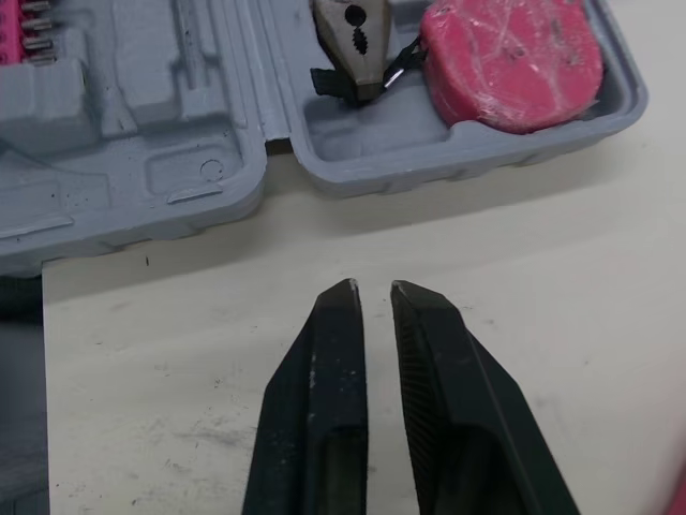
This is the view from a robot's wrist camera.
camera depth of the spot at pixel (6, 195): 12 centimetres
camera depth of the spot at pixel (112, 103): 13 centimetres
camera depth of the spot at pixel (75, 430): 12 centimetres
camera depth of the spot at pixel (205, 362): 13 centimetres
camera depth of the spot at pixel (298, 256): 13 centimetres
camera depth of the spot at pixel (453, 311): 8 centimetres
